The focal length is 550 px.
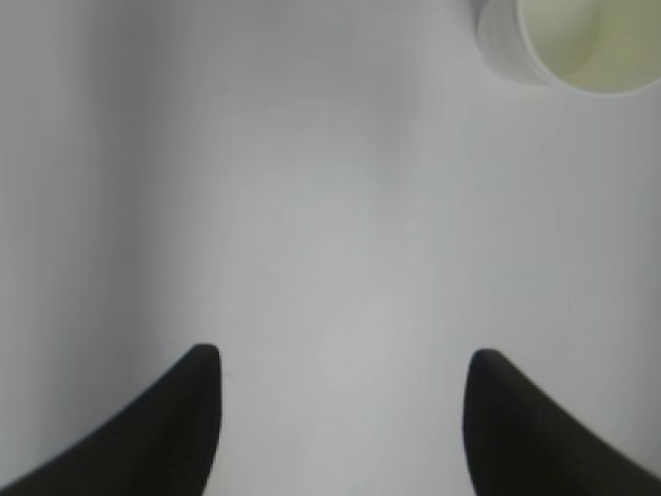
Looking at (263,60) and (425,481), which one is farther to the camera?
(425,481)

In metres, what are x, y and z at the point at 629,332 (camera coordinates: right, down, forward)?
(0.173, 0.049, 0.323)

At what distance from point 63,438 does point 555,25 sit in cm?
35.4

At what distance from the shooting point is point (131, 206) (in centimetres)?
30.1

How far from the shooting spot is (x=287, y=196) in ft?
0.99

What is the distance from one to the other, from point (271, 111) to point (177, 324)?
0.425ft

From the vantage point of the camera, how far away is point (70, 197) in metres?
0.30

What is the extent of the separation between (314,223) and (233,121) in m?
0.07

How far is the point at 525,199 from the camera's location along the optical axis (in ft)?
1.00

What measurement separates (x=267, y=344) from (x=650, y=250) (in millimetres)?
223

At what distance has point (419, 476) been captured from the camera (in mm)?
338

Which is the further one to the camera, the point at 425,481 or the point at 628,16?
the point at 425,481

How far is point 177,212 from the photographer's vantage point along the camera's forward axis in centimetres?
30.3

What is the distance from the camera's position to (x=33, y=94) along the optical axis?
0.947 feet

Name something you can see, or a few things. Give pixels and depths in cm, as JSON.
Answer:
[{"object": "cup", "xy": [593, 33], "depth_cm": 28.8}]

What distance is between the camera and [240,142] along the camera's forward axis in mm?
296

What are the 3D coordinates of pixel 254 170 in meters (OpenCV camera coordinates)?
(-0.041, -0.042, 0.299)
